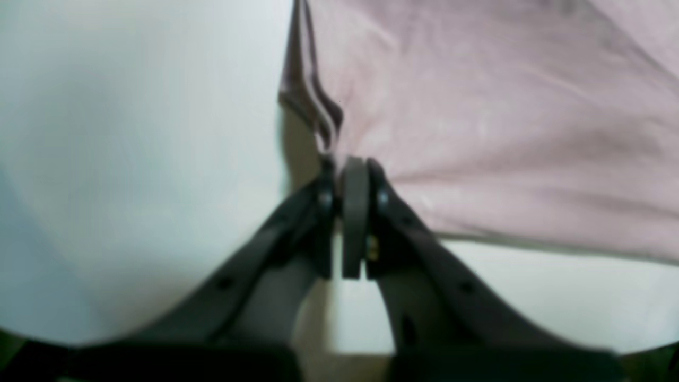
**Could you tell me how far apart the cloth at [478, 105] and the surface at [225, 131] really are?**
about 4.7 inches

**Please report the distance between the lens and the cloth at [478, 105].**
about 5.6 inches

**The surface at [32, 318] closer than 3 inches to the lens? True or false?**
false

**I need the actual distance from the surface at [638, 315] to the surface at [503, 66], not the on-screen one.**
about 9.2 inches

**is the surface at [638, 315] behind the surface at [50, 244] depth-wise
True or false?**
true

